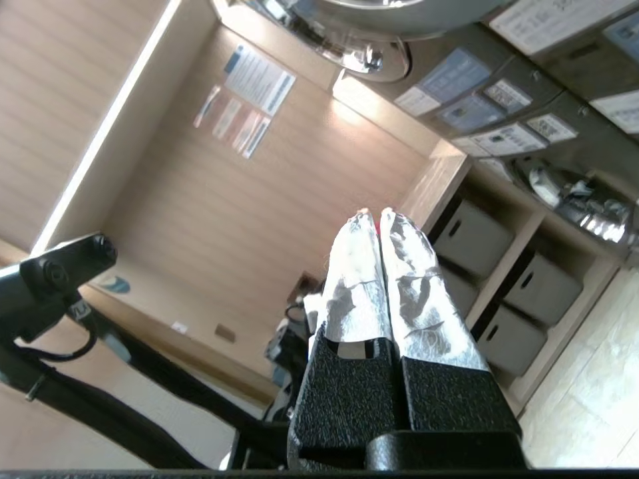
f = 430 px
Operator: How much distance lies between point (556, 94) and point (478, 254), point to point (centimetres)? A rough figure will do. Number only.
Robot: 104
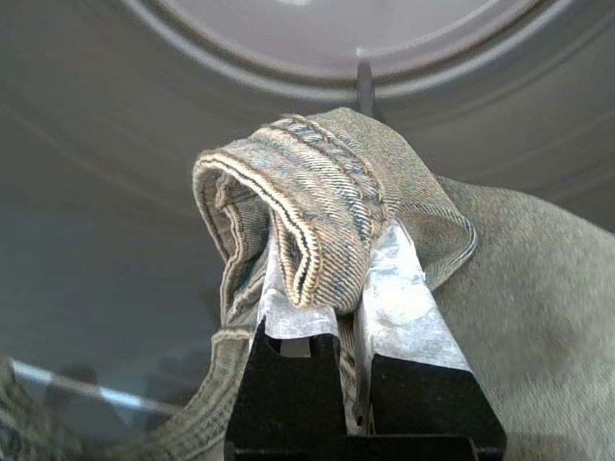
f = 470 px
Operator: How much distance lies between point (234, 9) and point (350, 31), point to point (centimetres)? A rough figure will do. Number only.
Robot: 14
